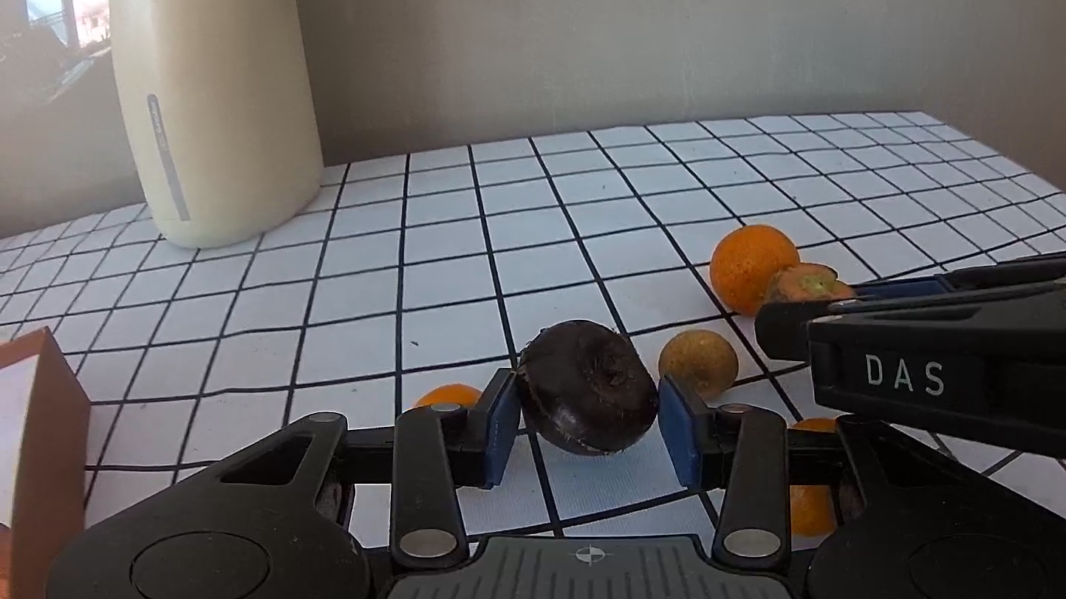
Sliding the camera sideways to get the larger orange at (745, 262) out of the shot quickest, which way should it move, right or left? left
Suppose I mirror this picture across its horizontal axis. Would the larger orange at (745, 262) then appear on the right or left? right
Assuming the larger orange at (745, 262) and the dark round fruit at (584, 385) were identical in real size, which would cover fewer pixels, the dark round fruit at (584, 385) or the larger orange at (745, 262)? the larger orange
